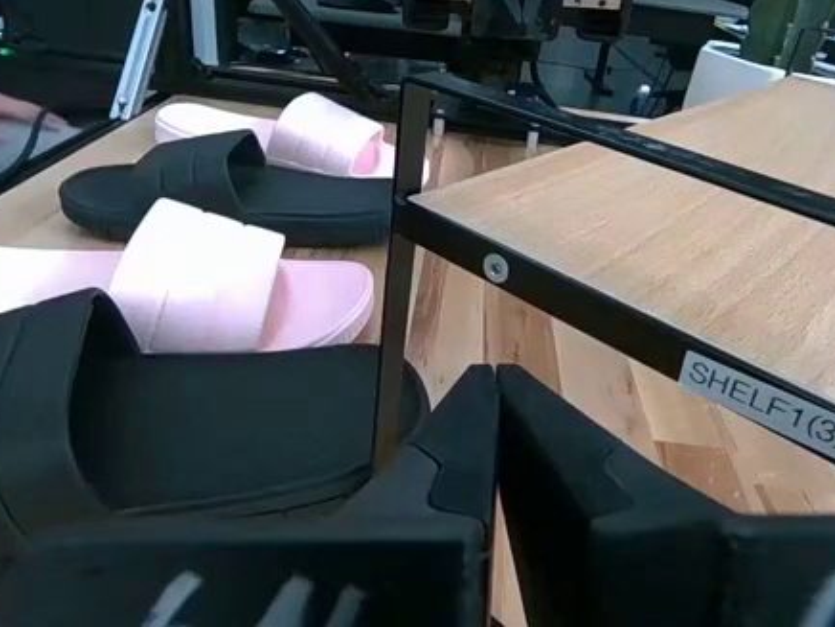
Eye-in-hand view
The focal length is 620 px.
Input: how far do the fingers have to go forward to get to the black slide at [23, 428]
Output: 7.8 cm
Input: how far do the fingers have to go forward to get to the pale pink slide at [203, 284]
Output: 17.6 cm
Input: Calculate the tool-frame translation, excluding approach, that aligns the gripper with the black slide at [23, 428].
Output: left: 15.0 cm and down: 6.0 cm
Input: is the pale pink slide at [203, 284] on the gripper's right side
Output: no
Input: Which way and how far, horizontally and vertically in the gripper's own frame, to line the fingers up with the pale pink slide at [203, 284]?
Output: left: 12.3 cm and down: 4.6 cm
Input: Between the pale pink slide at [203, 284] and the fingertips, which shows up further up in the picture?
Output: the pale pink slide at [203, 284]
